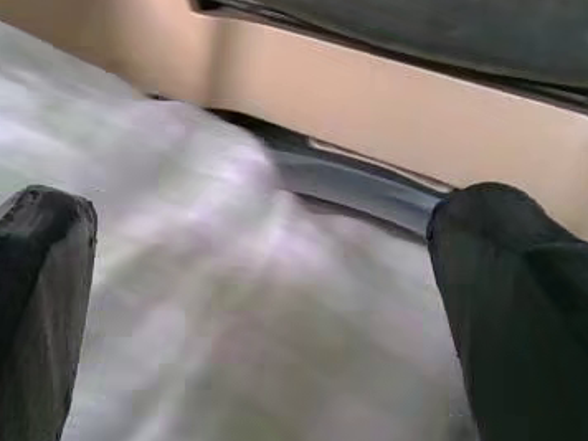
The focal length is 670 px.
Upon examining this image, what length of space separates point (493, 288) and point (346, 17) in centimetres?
35.7

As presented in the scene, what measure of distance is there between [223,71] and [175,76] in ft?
0.116

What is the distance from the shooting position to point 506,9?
377 millimetres

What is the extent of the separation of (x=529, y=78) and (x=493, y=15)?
41 mm

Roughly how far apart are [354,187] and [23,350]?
1.354ft

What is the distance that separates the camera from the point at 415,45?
15.81 inches

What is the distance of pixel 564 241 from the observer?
3.20 inches

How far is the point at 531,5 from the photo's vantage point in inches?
14.68

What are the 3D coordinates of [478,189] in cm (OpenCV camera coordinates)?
(2.7, -0.5, 10.1)

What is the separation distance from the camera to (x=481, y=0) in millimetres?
381

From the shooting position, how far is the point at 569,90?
394 mm

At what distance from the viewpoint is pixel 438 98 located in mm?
415

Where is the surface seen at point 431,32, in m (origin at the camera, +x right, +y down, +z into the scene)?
(0.081, -0.111, 0.395)

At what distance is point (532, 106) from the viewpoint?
0.393 m

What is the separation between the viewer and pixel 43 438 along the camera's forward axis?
74 millimetres

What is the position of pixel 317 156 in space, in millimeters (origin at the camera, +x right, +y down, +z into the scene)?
(17, -46, 473)
